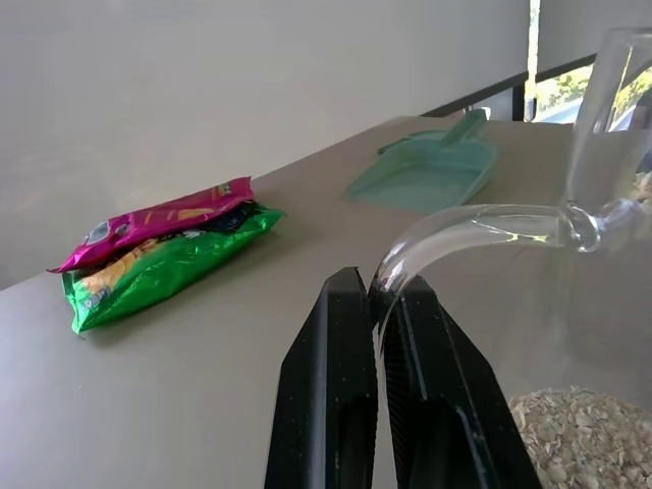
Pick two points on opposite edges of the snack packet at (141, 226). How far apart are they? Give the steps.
Physical size ≈ 19.9 cm
Edge pixels: (70, 254), (249, 184)
Apparent size = √((249 - 70)² + (254 - 184)²) = 192 px
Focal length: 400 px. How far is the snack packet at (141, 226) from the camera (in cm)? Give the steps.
Distance = focal length × physical size / apparent size = 400 × 19.9 / 192 = 41.5 cm
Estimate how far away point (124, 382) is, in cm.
25.4
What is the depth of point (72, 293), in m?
0.358
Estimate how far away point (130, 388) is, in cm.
24.8
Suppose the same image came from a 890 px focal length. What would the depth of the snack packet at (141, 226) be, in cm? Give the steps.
Distance = focal length × physical size / apparent size = 890 × 19.9 / 192 = 92.2 cm
